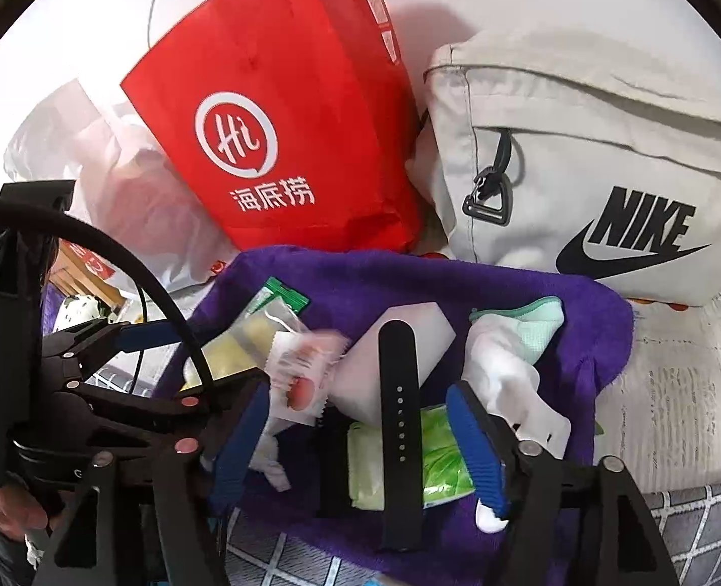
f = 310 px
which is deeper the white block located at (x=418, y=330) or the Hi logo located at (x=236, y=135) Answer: the Hi logo
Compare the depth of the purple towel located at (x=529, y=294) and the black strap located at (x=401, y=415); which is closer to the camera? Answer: the black strap
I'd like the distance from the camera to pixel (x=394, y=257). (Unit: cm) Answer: ~24.6 cm
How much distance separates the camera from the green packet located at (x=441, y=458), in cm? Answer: ~14.0 cm
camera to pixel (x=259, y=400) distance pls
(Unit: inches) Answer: ~4.2 in
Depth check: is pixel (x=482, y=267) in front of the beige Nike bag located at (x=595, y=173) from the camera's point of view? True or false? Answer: false
